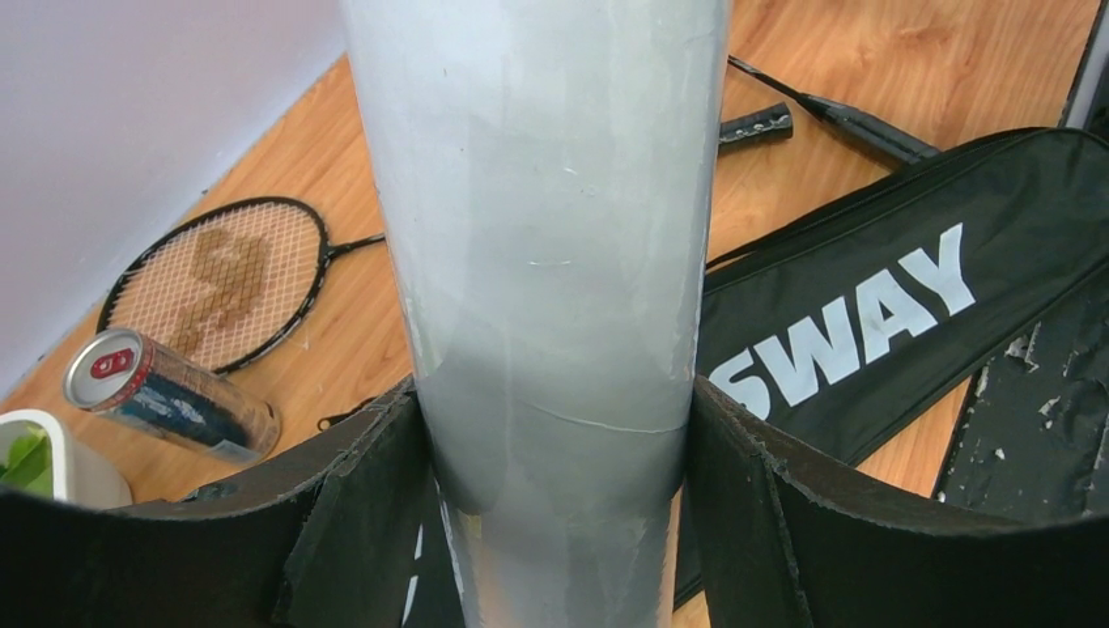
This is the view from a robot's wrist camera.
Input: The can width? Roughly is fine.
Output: 5 centimetres.
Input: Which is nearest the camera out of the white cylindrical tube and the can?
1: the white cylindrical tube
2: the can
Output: 1
